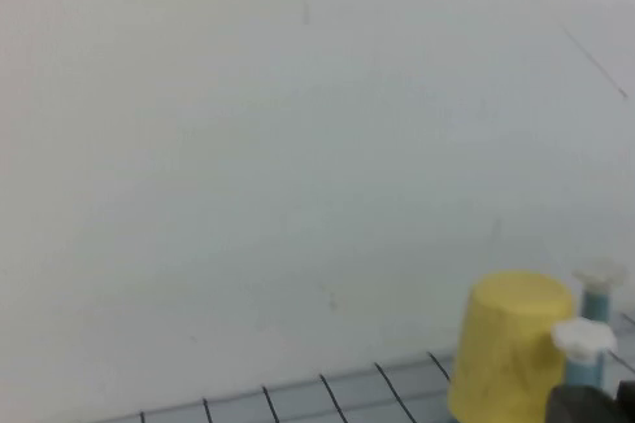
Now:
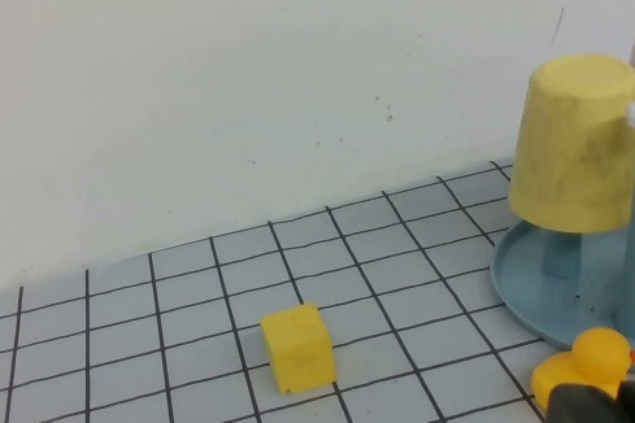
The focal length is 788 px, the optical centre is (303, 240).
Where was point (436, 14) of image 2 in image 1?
[380, 213]
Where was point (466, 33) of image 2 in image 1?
[407, 231]
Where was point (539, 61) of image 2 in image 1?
[475, 262]
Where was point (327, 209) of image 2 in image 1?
[265, 391]
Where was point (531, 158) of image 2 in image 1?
[463, 363]
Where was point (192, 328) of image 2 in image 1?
out of view
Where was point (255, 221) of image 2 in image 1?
[189, 397]
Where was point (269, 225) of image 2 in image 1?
[204, 403]
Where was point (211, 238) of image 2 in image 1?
[142, 413]
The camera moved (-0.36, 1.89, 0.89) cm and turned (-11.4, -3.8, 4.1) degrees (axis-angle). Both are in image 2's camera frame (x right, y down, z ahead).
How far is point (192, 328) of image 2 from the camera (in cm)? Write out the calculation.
In image 1: out of view, so can't triangulate
Depth ~ 53.8 cm
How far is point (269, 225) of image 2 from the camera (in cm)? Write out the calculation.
In image 1: (204, 403)
Lens distortion: small
With the camera's turn undone = (204, 403) rotated by (11.4, 3.8, -4.1) degrees = (264, 248)
Disparity in y = 248 - 225 = 23 px
Pixels from centre = 248 - 240 = 8 px
Depth = (focal length * move down - pixels from centre * move ahead) / disparity = (788 * 1.89 - 8 * 0.89) / 23 = (1489.32 - 7.12) / 23 = 1482.2 / 23 = 64.4 cm
